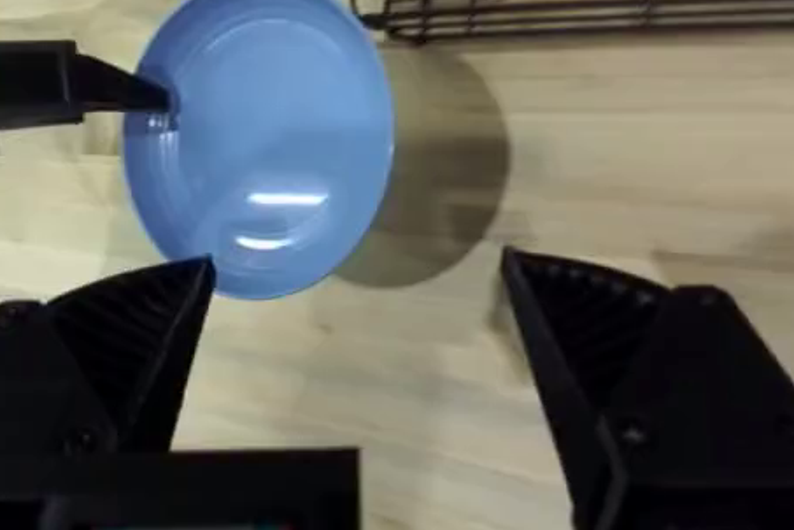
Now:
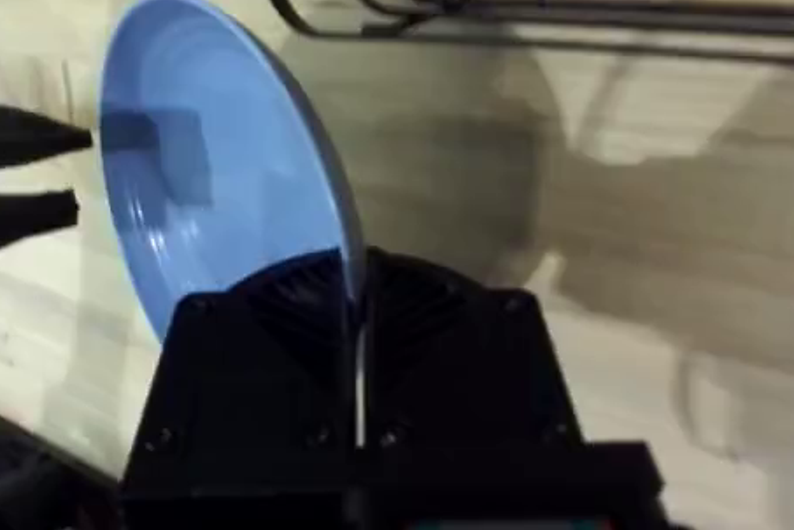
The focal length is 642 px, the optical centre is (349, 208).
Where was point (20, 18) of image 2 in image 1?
hidden
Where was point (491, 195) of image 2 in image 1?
[445, 134]
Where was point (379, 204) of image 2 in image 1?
hidden
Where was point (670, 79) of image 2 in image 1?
[558, 42]
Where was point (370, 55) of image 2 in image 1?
hidden
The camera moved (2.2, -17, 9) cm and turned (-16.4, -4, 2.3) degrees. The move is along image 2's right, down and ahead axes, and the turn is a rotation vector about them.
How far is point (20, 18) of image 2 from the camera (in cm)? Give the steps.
In image 1: hidden, so can't triangulate
Depth ≈ 46.4 cm
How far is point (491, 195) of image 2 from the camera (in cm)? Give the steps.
In image 1: (445, 134)
Lens distortion: small
Without the rotation = (445, 134) rotated by (16.4, 4, -2.3) degrees = (494, -72)
Shift in y = -72 - 195 = -267 px
Pixels from centre = -72 - 208 = -280 px
Depth = (focal length × move down - pixels from centre × move ahead) / shift = (642 × (-17) - (-280) × 9) / (-267) = (-10914 - (-2520)) / (-267) = -8394 / (-267) = 31.4 cm
